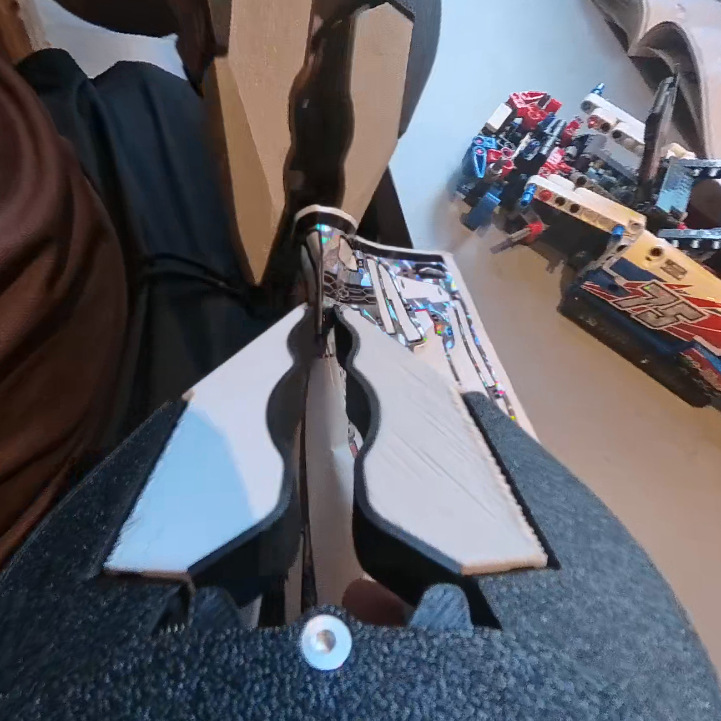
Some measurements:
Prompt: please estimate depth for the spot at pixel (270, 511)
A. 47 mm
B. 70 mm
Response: B.

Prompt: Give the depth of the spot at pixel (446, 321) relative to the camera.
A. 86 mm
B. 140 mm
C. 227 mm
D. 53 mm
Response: C.

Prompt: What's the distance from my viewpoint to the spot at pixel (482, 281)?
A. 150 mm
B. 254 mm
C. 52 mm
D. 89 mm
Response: B.

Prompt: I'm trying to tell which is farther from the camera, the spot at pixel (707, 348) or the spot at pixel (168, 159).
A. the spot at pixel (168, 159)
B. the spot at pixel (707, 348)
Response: A.

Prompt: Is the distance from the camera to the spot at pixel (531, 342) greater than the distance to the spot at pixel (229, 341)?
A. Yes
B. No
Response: B.

